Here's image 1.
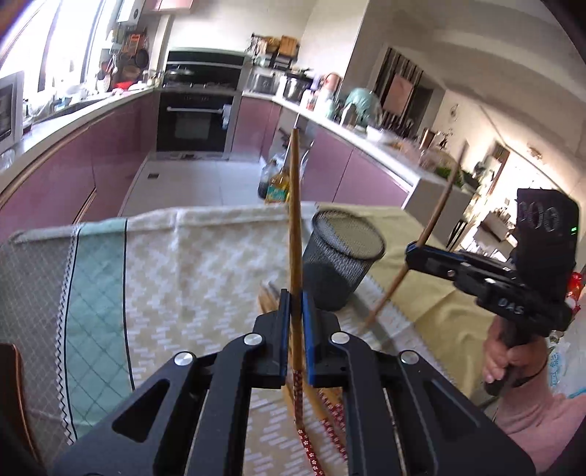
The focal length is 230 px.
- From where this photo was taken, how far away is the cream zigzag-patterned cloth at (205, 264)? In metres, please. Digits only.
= 0.27
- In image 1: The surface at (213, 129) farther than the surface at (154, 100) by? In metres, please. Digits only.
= 0.47
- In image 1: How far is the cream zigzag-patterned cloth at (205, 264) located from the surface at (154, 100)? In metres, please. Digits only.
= 2.18
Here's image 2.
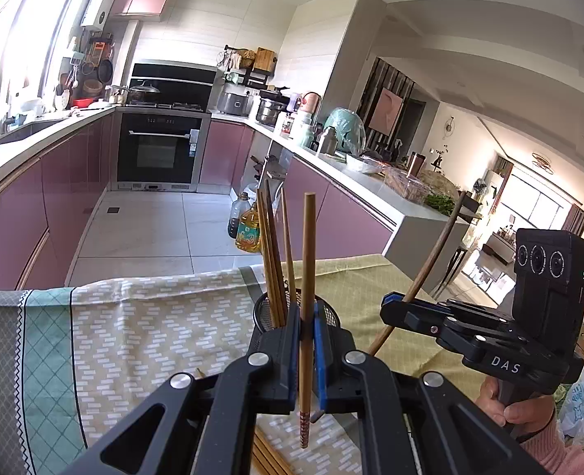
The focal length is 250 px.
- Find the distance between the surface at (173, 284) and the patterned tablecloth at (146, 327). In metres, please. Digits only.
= 0.08
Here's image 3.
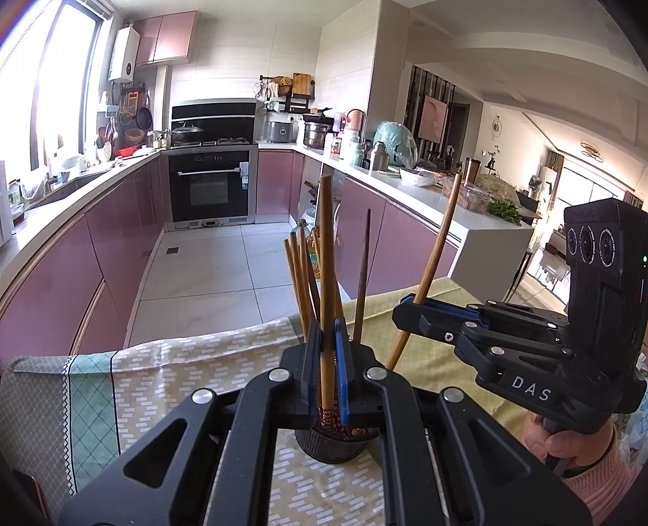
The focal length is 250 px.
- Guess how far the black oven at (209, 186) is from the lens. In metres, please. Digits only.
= 2.00
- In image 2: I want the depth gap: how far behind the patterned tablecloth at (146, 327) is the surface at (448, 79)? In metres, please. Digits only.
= 2.40
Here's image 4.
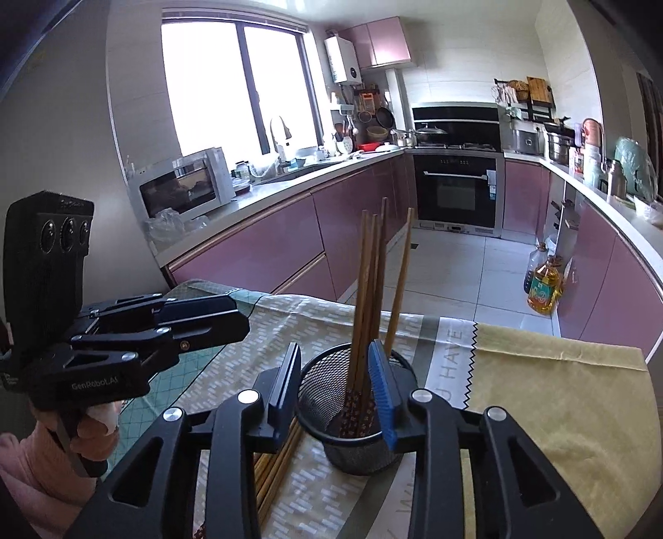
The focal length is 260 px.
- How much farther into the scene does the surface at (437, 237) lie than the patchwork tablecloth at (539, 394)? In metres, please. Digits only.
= 1.93
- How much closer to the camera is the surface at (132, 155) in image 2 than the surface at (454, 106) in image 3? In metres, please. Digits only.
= 1.32
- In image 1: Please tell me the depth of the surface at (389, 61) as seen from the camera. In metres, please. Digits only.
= 2.46
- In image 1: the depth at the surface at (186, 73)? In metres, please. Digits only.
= 1.62
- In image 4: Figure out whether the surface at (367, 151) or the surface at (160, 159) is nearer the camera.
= surface at (160, 159)
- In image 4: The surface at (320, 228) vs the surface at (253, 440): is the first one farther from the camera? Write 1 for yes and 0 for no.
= 1
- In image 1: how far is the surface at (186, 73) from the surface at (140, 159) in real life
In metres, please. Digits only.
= 0.99
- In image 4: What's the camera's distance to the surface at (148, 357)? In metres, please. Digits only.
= 0.09
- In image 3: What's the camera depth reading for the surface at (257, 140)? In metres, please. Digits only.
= 2.34
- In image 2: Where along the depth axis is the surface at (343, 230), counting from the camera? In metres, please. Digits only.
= 1.01
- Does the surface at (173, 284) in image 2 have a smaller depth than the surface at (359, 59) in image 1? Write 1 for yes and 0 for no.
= 1
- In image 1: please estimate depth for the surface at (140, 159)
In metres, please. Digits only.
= 1.64
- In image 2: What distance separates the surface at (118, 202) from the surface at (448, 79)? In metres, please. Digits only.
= 4.39
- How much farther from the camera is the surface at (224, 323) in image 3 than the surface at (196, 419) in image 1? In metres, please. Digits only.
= 1.21
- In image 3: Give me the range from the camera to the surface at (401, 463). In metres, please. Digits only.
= 0.04
